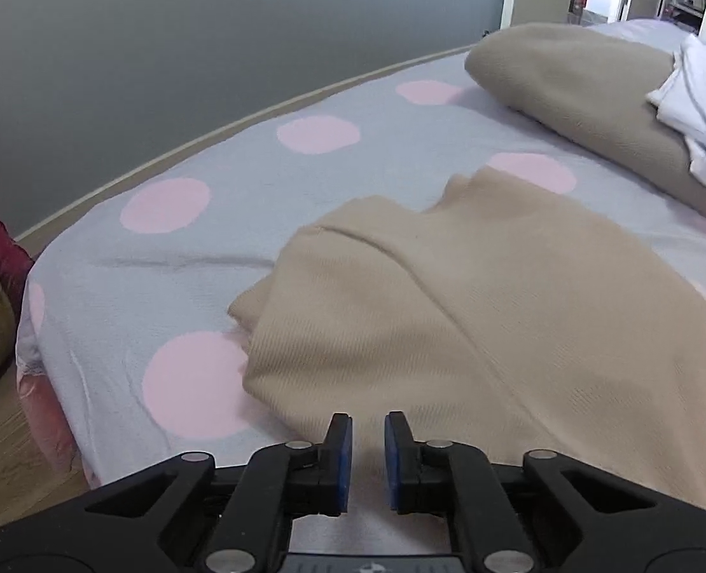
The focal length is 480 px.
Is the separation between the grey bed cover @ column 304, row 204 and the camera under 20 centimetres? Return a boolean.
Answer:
false
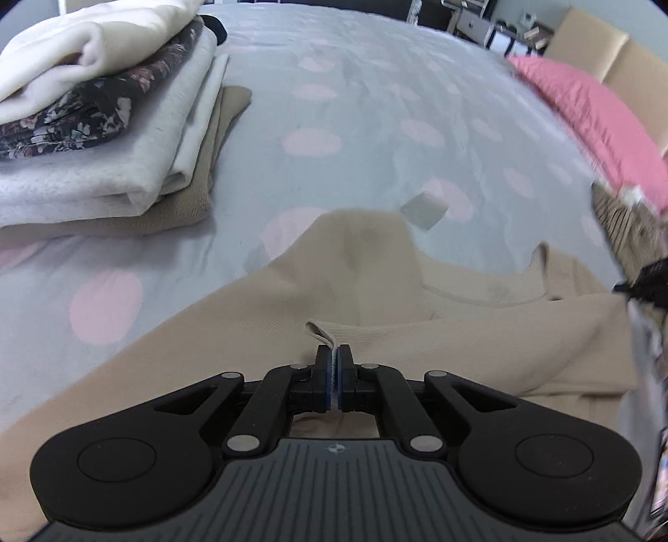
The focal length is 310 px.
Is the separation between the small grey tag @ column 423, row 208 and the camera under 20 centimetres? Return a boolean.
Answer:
false
